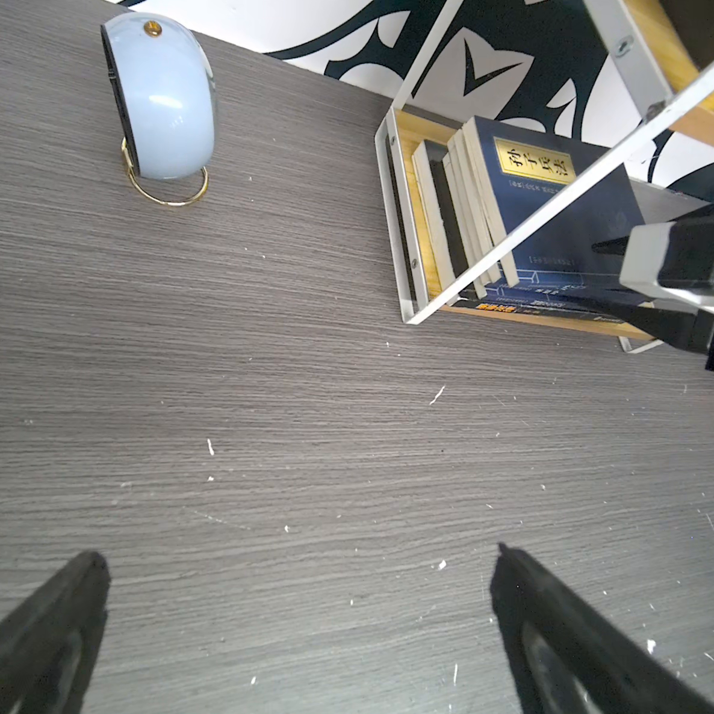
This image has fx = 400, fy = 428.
the move, not forward, that aims the claw at the alarm clock near (157, 61)? Use a full sentence.

To line the gripper up with the alarm clock near (157, 61), it should move 76 mm left and 120 mm up.

the move, not forward, that aims the claw at the navy blue book near (526, 164)? Use a full sentence.

To line the gripper up with the navy blue book near (526, 164), it should move 187 mm right and 64 mm up.

how far is the alarm clock near (157, 61) in front of gripper along the direction its pointing
Use a full sentence.

The along-axis distance from the fingertips to the alarm clock near (157, 61) works out to 210 mm.

